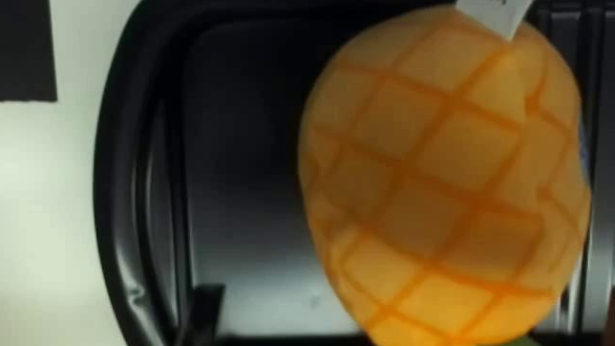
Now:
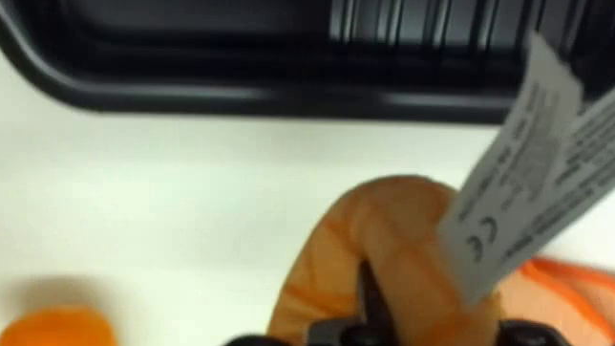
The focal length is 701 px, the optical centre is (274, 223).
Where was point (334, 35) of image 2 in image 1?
hidden
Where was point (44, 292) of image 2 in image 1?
out of view
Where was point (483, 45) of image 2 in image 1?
out of view
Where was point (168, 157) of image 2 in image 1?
out of view
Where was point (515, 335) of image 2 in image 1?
on the gripper
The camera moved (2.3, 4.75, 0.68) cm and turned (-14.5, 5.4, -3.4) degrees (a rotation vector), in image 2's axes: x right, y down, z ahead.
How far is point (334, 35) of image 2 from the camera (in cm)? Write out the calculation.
Same point in image 1: hidden, so can't triangulate
Depth ≈ 26.1 cm
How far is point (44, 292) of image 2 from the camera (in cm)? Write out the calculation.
Same point in image 1: out of view, so can't triangulate
Depth ≈ 31.6 cm
